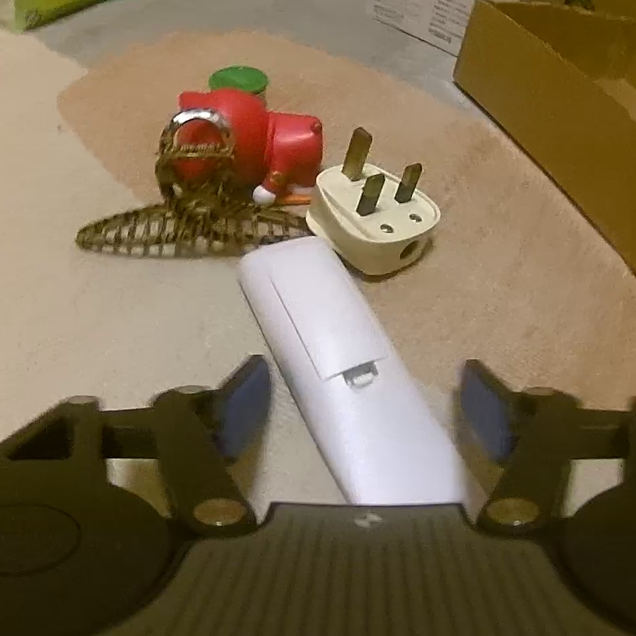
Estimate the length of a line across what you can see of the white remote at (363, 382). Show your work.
Actual size ≈ 3.7 cm
Endpoints: (304, 419), (399, 360)
Size in the image = √((399 - 304)² + (419 - 360)²) = 112 px
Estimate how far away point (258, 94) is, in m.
0.235
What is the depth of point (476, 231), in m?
0.235
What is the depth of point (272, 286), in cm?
17.4
